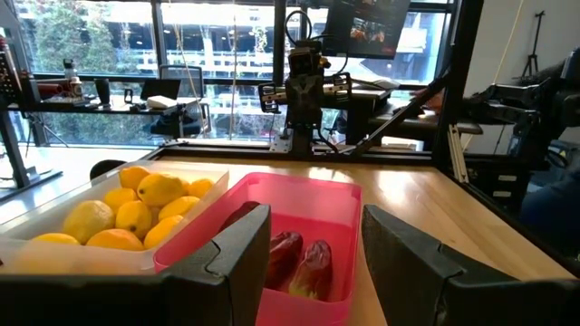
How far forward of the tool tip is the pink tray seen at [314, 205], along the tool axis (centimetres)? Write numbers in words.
thirty-two centimetres
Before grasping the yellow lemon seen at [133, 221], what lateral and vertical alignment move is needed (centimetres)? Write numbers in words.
left by twenty-two centimetres, down by fourteen centimetres
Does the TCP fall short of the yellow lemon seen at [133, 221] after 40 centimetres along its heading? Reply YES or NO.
NO
